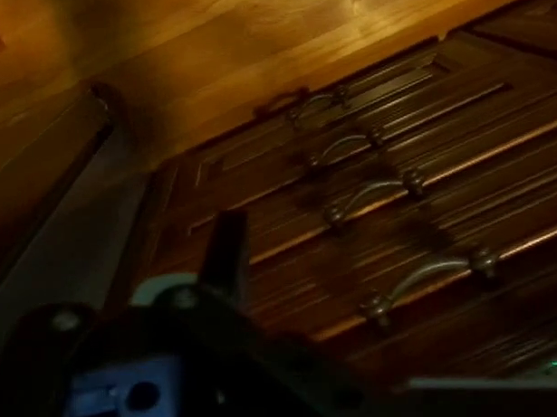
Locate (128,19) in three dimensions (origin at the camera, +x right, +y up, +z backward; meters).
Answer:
(-0.253, 0.320, -1.109)

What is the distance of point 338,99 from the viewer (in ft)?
3.145

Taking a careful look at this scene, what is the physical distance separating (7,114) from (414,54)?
2.291 feet

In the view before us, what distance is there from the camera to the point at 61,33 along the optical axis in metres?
1.111

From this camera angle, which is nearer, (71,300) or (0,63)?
(71,300)

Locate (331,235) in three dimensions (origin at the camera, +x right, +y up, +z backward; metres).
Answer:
(0.048, -0.024, -0.596)

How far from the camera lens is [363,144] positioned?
77.4cm

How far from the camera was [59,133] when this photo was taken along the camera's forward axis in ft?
2.797

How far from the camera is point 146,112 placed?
3.832 feet

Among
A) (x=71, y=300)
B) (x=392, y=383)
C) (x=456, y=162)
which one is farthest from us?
(x=71, y=300)

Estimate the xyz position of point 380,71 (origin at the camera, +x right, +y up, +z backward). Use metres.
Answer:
(0.161, 0.217, -1.027)

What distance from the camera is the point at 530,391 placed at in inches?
3.89

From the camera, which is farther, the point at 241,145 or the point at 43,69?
the point at 43,69

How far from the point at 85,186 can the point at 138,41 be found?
0.368 metres

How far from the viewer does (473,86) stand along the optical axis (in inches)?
30.76

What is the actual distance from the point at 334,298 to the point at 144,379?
0.388m

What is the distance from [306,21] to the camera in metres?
1.128

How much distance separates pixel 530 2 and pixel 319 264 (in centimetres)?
70.7

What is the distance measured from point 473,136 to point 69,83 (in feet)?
2.475

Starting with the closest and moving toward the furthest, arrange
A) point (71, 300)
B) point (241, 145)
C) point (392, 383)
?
point (392, 383) → point (71, 300) → point (241, 145)

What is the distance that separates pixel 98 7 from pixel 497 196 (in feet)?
2.674

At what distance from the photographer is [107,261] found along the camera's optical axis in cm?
81.6

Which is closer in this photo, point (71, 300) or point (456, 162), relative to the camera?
point (456, 162)
